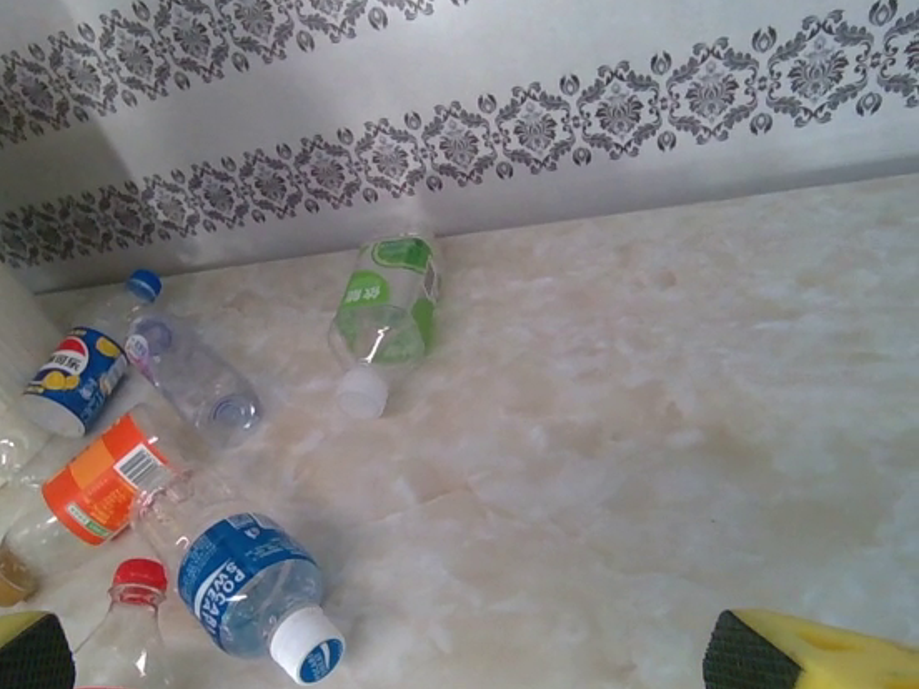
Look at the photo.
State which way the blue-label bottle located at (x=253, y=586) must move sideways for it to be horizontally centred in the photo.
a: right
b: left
a

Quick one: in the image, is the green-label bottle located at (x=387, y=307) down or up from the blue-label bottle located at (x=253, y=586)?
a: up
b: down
a

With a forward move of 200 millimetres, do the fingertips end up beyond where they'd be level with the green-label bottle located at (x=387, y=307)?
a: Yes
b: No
b

